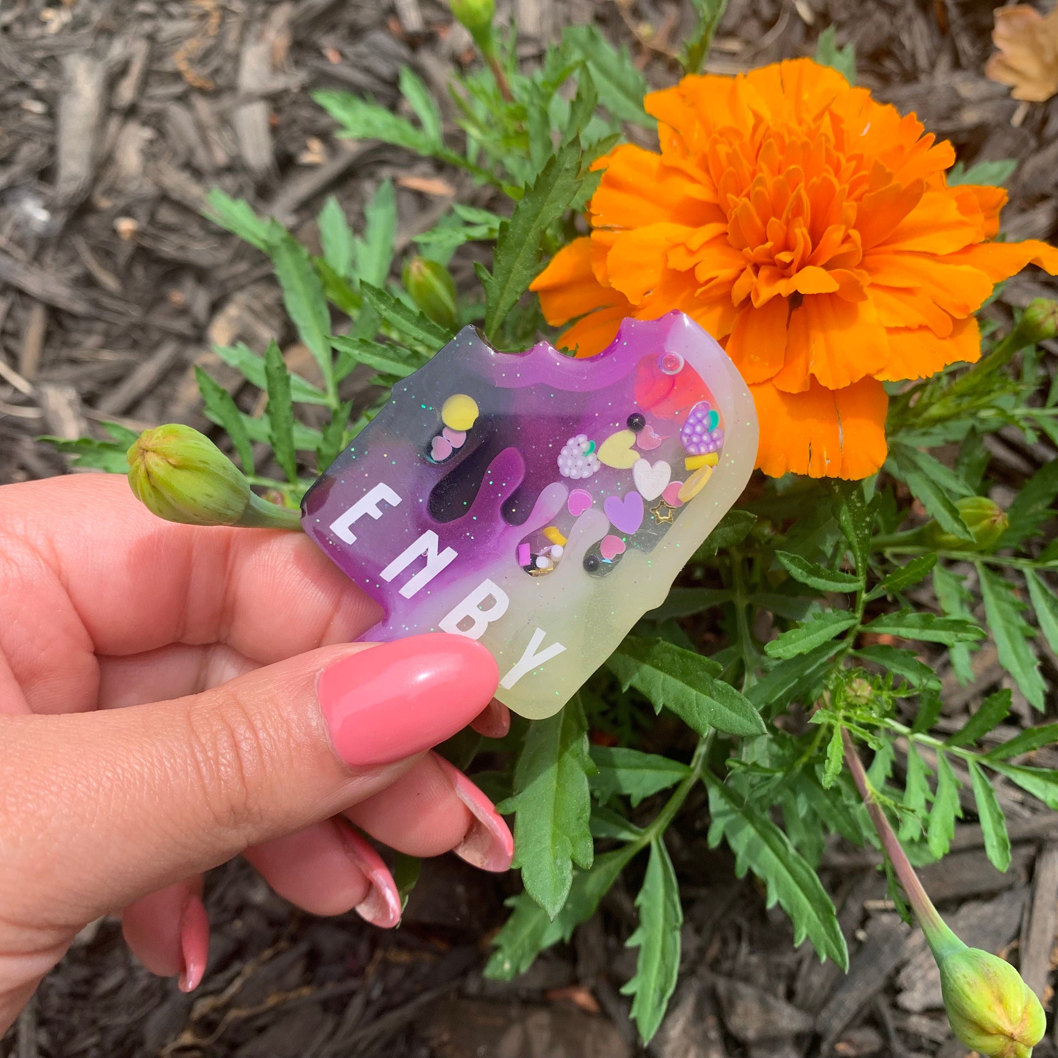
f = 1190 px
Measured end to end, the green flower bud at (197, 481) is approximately 0.022 metres.
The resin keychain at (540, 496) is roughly 0.045 metres across.
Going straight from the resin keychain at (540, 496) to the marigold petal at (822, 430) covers 0.038 metres.
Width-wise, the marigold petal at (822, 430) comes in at 0.016 metres.
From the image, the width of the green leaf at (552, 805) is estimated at 0.012 metres.
